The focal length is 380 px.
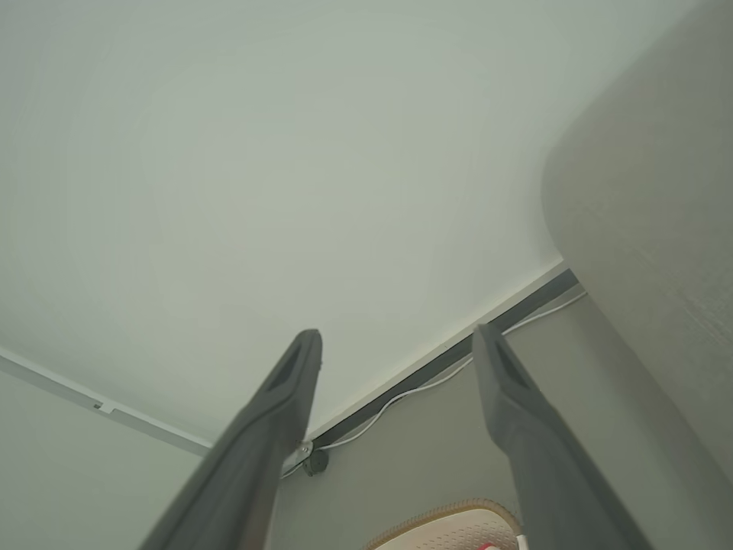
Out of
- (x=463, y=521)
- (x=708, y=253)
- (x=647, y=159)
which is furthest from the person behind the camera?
(x=463, y=521)

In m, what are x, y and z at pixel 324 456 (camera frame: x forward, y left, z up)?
(0.969, 0.114, -0.481)

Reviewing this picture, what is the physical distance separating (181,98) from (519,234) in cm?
57.5

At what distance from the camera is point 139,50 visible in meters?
0.513

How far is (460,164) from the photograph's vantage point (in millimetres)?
602

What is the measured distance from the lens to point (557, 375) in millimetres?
628

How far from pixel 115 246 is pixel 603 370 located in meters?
0.848

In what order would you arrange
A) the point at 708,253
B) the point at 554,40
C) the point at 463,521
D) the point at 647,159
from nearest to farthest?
1. the point at 708,253
2. the point at 647,159
3. the point at 463,521
4. the point at 554,40

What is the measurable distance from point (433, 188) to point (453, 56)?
0.184 metres

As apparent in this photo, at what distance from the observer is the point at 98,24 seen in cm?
49.7

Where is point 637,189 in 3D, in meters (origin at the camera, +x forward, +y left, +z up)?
(0.281, -0.211, 0.067)

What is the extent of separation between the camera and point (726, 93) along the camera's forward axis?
9.83 inches

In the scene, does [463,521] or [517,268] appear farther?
[517,268]

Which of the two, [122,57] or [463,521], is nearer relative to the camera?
[463,521]

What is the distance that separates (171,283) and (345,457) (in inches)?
22.88

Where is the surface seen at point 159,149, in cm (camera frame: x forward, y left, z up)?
(58.4, 30.5, 18.5)

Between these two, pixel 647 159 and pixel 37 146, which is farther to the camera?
pixel 37 146

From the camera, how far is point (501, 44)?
0.512 m

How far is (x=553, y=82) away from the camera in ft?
1.761

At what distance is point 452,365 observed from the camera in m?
0.839

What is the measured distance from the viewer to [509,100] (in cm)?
55.0

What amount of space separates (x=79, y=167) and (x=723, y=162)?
30.15 inches

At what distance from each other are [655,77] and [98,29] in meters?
0.638
